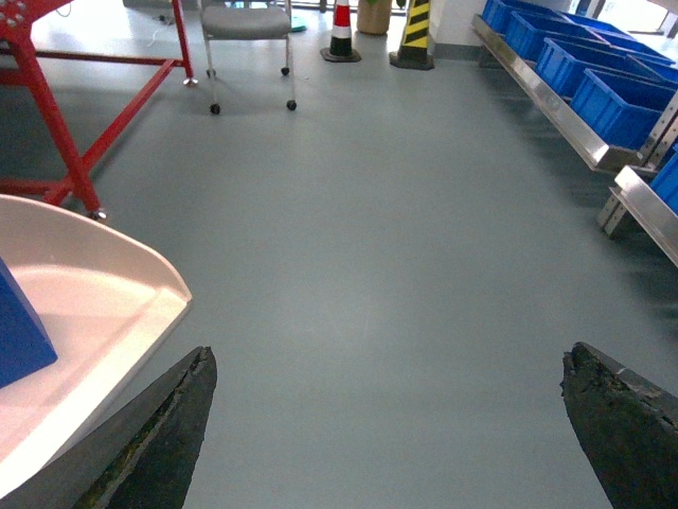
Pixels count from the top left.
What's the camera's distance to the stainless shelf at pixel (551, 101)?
1773 millimetres
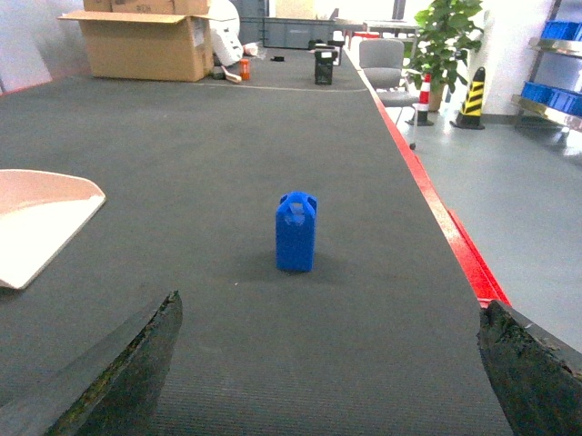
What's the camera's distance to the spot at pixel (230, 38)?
2077 millimetres
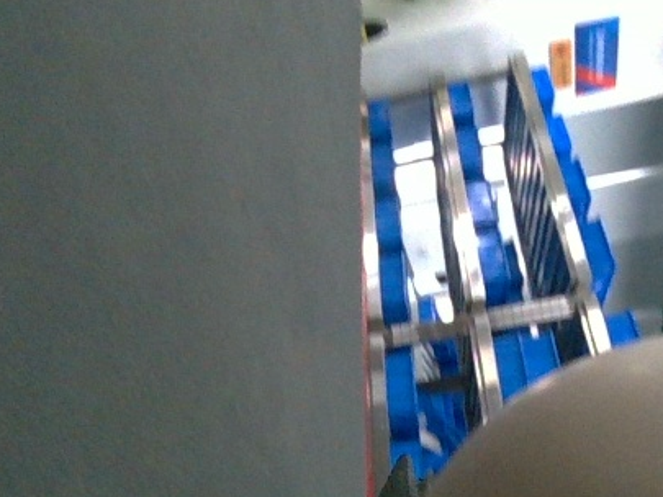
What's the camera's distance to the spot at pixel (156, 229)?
397 millimetres
